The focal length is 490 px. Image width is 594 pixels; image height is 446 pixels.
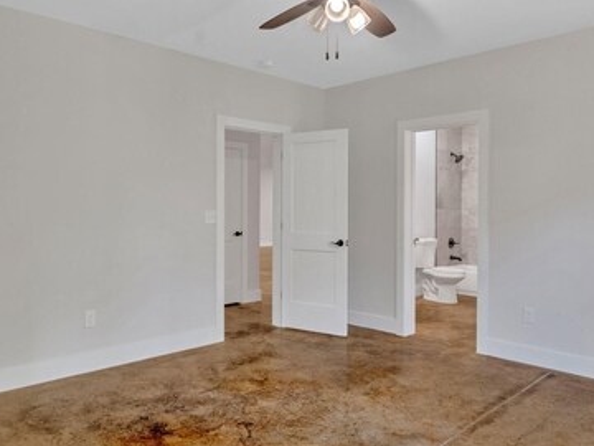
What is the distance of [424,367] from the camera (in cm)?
387

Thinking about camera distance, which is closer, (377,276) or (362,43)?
(362,43)

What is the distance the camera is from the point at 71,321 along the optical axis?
3787 mm

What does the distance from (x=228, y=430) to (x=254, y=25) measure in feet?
9.17

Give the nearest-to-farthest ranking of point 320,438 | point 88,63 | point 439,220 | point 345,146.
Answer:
point 320,438, point 88,63, point 345,146, point 439,220

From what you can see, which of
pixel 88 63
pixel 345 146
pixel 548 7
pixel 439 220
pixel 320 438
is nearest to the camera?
pixel 320 438

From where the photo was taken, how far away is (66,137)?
3.73 meters

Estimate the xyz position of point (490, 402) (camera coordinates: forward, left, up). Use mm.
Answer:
(3173, -1277, -1173)

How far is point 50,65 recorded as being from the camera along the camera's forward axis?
3.64m

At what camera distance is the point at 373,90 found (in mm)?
5048

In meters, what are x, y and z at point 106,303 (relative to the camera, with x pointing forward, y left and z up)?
(3.96, 1.50, -0.63)

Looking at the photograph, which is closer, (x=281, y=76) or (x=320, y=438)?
(x=320, y=438)

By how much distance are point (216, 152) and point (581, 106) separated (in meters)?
3.08

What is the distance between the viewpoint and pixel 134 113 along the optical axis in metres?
4.08

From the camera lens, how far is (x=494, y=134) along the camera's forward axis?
4125mm

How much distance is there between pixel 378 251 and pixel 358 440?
2.56m

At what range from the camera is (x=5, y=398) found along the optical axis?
3334 mm

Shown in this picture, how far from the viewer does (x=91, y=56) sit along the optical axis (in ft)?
12.6

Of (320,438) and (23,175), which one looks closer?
(320,438)

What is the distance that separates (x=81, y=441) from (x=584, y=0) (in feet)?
13.3

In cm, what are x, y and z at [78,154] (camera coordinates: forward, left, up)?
(379, 166, 52)

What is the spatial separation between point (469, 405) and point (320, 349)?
5.17 feet

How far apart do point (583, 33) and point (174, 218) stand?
361 centimetres
